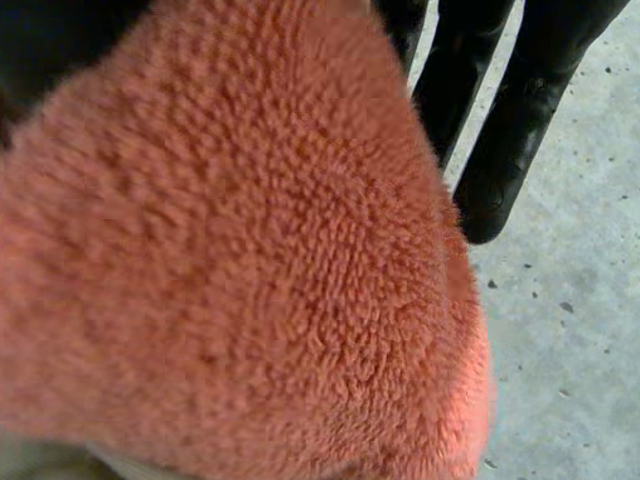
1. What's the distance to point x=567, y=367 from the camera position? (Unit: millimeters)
475 mm
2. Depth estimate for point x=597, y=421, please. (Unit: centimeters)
46.3 cm
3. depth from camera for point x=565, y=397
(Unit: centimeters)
47.1 cm
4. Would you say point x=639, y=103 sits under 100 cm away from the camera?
yep
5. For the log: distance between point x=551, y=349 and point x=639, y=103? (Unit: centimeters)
27.2 cm
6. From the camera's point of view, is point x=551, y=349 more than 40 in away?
nope
